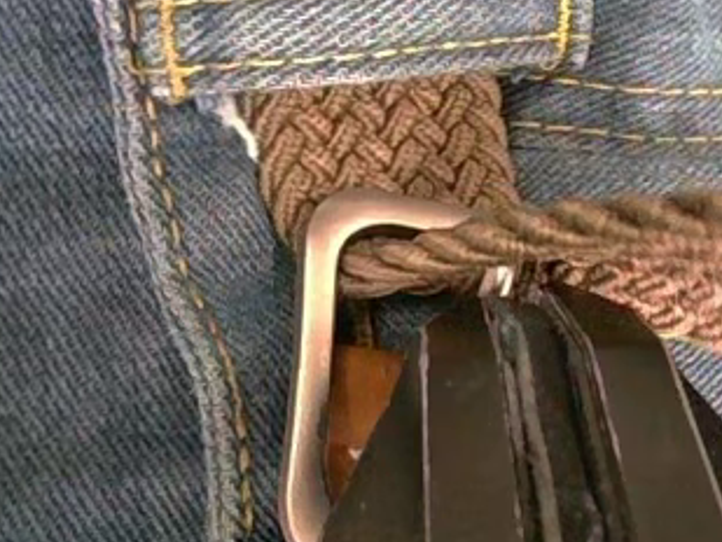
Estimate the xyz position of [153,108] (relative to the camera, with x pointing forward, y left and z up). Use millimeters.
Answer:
(102, 22, 17)

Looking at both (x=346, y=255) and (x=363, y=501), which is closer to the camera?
(x=363, y=501)

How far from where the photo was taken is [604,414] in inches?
2.63

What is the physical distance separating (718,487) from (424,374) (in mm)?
24

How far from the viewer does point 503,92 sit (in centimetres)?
11.6

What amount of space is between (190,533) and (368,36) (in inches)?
2.29

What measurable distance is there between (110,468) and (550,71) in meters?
0.07

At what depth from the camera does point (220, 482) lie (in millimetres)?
99

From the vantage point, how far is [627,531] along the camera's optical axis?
60 mm

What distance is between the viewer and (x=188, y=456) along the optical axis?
10.2cm

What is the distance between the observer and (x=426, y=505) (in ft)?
0.20

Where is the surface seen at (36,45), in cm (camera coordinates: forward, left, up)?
(10.2, 3.4, 2.4)

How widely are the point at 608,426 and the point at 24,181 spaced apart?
6.7 centimetres

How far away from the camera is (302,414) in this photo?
92 millimetres

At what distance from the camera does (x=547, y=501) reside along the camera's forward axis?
0.06 meters

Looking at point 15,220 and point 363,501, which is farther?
point 15,220

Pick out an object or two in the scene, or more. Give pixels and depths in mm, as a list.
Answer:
- buckle (316, 365): 96 mm
